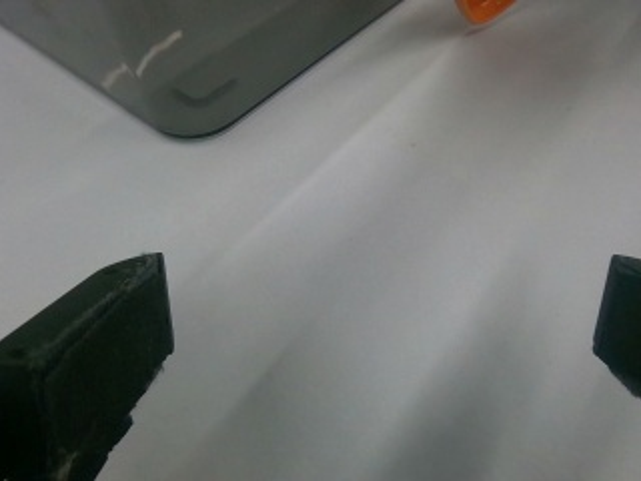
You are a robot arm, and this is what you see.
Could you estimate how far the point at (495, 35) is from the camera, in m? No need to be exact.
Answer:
0.21
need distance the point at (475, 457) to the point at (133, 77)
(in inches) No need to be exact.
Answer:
7
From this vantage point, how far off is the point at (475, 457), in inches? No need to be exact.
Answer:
4
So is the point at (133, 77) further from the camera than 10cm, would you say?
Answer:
Yes
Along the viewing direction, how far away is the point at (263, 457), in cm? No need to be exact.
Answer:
11
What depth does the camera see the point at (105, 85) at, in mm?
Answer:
184
